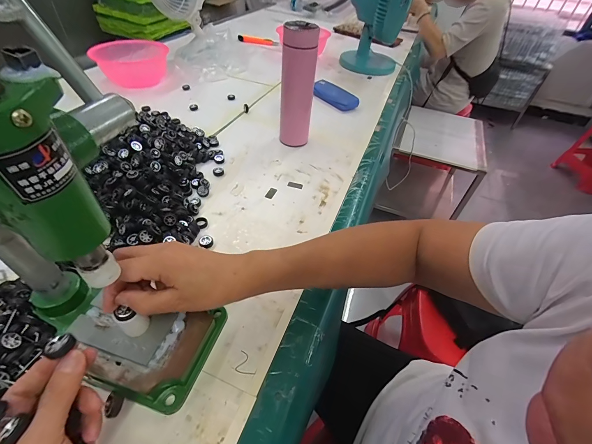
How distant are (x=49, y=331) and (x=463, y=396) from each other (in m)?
0.412

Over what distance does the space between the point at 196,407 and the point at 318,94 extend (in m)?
0.765

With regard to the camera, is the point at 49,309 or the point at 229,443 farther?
the point at 49,309

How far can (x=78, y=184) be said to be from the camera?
0.184 meters

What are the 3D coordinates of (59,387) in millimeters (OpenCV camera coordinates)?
(-171, 120, 209)

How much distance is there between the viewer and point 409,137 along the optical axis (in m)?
1.188

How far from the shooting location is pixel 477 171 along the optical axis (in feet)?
3.920

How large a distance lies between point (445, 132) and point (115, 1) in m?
2.096

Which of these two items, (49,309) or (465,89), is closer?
(49,309)

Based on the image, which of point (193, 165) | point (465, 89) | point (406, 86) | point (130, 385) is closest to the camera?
point (130, 385)

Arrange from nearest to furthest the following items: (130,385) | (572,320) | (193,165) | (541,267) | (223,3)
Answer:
(572,320), (541,267), (130,385), (193,165), (223,3)

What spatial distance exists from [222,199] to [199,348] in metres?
0.258

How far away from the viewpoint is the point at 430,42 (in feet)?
4.488

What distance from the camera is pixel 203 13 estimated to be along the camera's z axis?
7.043 ft

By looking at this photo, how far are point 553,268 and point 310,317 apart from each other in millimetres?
243

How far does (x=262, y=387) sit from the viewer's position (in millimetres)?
305

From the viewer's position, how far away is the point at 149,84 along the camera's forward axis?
2.669 ft

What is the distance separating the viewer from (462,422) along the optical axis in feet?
0.777

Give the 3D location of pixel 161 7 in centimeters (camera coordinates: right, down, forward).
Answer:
(-39.2, -62.6, 84.5)

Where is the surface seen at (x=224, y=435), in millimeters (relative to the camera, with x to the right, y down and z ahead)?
(-68, 203, 275)

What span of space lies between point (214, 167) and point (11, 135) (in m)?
0.422

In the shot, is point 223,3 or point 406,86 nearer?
point 406,86

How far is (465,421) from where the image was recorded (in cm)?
23.5
